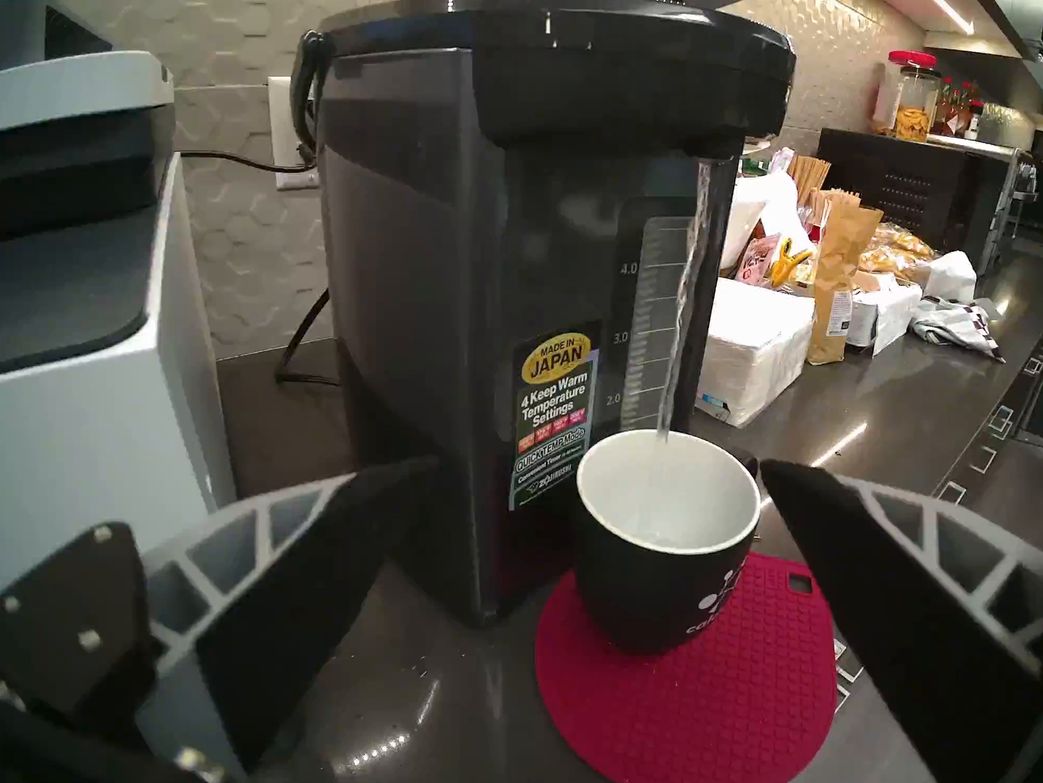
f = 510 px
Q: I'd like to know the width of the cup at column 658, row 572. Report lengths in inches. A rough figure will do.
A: roughly 3in
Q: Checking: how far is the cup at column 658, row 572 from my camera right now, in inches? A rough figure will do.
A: roughly 9in
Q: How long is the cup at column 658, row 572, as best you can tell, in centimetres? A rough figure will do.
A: roughly 12cm
